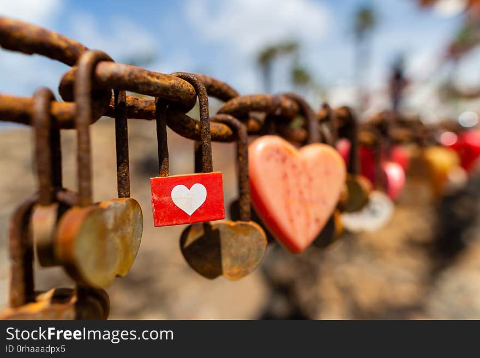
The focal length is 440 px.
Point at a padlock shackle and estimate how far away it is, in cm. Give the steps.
Pixel: (85, 120)
Opposite edges: (82, 205), (89, 50)
Size in the image = sqrt((89 - 82)^2 + (205 - 50)^2) = 155 px
Physical size ≈ 5.2 cm
Depth = focal length * physical size / size in the image = 440 * 5.2 / 155 = 14.8 cm
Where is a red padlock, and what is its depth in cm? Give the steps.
Pixel: (190, 186)
Opposite edges: (186, 223), (187, 74)
Size in the image = sqrt((187 - 186)^2 + (223 - 74)^2) = 149 px
Physical size ≈ 6.4 cm
Depth = focal length * physical size / size in the image = 440 * 6.4 / 149 = 18.9 cm
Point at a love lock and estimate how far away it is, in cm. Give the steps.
Pixel: (90, 223)
Opposite edges: (85, 53), (102, 286)
Size in the image = sqrt((102 - 85)^2 + (286 - 53)^2) = 234 px
Physical size ≈ 8.0 cm
Depth = focal length * physical size / size in the image = 440 * 8.0 / 234 = 15.0 cm
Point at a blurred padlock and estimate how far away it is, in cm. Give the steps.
Pixel: (227, 235)
Opposite edges: (219, 274), (242, 124)
Size in the image = sqrt((242 - 219)^2 + (274 - 124)^2) = 152 px
Physical size ≈ 7.3 cm
Depth = focal length * physical size / size in the image = 440 * 7.3 / 152 = 21.1 cm
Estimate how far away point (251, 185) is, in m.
0.226
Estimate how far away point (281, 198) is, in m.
0.230
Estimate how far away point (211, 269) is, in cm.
20.9
